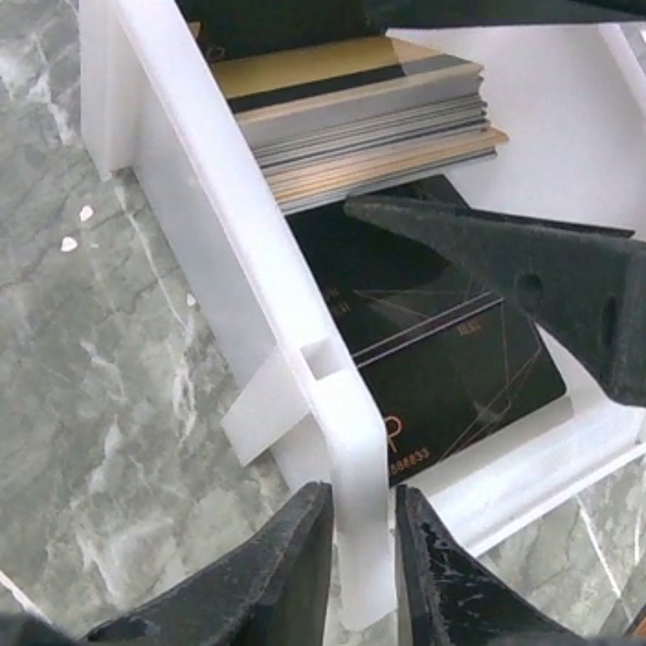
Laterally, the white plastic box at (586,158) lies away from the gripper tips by five centimetres to the right.
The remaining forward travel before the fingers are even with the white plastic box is ten centimetres.
